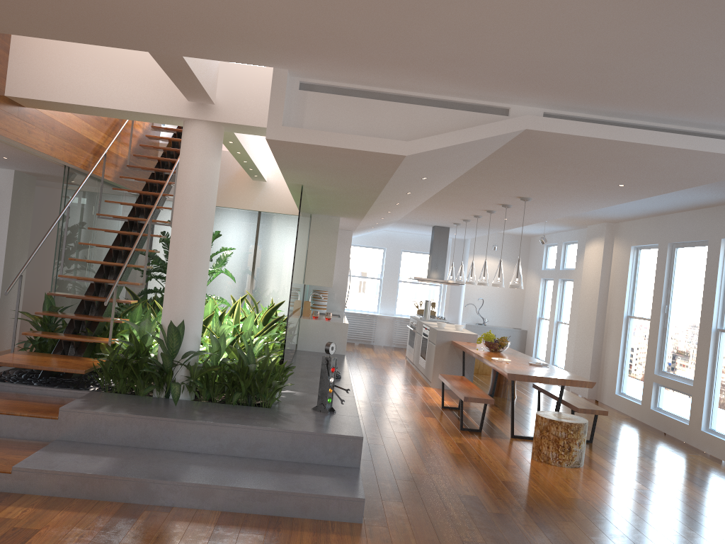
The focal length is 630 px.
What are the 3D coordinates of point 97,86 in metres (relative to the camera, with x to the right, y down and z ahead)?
(-2.07, -1.44, 4.90)

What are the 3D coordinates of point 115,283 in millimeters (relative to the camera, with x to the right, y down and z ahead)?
(-2081, 99, 5296)

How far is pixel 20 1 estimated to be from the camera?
3.23 metres

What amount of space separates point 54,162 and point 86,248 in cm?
120

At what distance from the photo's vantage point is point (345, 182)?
17.5 feet

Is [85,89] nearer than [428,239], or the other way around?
[85,89]

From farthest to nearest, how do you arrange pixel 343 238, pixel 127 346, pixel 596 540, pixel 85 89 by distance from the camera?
pixel 343 238, pixel 127 346, pixel 85 89, pixel 596 540

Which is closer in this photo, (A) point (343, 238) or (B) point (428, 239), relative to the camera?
(A) point (343, 238)

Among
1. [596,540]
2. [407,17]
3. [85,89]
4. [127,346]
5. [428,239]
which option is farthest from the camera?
[428,239]

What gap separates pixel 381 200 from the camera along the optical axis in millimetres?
6478

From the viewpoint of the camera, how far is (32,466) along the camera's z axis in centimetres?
374

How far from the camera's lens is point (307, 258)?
8.70m

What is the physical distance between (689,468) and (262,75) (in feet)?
17.5

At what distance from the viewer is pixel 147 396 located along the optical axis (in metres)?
5.05

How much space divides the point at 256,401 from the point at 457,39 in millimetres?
3429

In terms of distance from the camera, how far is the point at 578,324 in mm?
10232

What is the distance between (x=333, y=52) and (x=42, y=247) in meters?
7.42

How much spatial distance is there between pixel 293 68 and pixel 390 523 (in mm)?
2850

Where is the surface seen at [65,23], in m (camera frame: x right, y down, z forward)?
(-1.65, -1.38, 3.48)

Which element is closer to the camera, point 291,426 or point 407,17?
point 407,17

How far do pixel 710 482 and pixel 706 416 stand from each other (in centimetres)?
152

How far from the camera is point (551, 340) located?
459 inches

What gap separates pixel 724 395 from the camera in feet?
22.0
